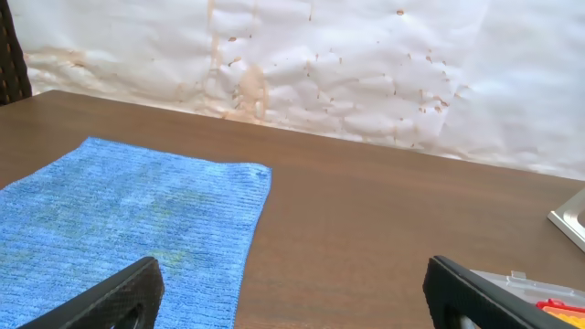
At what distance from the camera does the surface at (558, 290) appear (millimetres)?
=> 336mm
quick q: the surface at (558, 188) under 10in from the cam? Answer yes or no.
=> no
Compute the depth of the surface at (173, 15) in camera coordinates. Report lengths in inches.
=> 21.5in
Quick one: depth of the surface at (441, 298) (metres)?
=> 0.082m
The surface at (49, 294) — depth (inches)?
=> 9.8in
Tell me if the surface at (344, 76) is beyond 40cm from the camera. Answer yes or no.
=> yes
